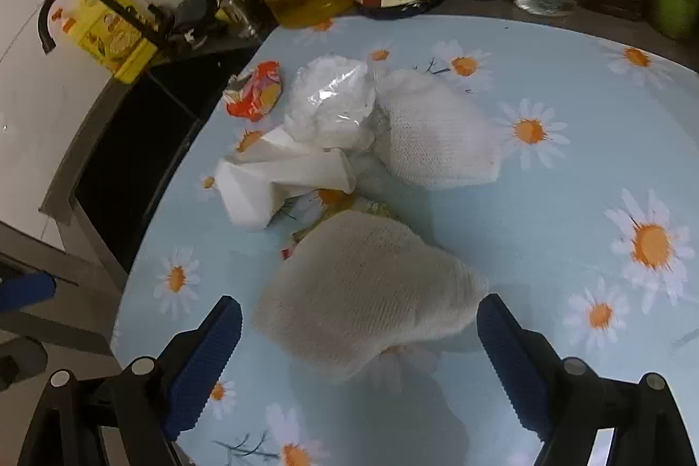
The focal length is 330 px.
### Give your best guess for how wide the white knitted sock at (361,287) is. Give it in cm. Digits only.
7.0

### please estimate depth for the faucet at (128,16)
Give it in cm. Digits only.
40.8

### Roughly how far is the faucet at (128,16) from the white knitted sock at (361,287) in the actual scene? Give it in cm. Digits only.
64.4

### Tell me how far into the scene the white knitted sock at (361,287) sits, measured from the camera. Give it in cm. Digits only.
12.6

